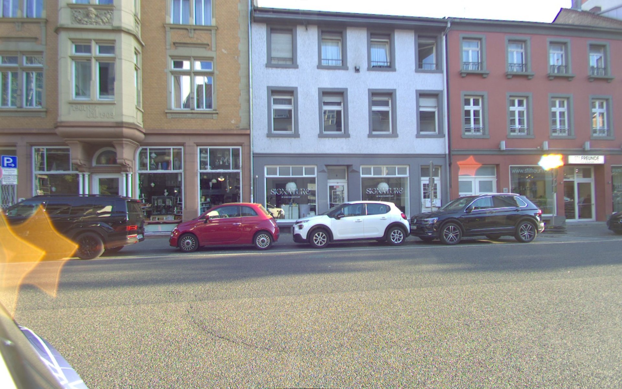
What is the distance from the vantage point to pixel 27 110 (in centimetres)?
1308

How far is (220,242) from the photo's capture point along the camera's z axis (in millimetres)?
9951

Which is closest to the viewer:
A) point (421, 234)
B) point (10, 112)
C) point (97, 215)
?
point (97, 215)

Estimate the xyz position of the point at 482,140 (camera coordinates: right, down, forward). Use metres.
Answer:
(8.53, -2.51, 15.66)

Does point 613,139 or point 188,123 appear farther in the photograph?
point 613,139

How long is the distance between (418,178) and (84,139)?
14167mm

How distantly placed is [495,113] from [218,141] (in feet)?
43.7

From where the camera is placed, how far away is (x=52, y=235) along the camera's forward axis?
8.44m

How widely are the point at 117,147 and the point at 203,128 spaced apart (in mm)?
3407

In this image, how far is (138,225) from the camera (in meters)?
9.76

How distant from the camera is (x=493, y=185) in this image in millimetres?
16011

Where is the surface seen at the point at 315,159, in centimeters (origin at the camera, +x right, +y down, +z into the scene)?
(40, -148, 1462)

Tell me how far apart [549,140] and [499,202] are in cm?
822

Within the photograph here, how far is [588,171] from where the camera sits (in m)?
17.2

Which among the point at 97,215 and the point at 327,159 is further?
the point at 327,159

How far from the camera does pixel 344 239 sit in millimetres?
10302

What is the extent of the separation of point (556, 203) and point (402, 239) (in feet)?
36.1

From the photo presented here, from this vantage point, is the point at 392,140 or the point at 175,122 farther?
the point at 392,140

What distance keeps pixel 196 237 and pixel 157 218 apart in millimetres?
5418

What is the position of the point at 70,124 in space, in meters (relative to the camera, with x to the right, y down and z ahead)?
(-8.82, -2.51, 12.12)

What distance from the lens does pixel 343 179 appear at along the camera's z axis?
1530cm

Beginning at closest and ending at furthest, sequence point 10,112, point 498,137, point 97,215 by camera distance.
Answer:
point 97,215
point 10,112
point 498,137

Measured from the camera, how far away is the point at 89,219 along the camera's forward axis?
8.78 m
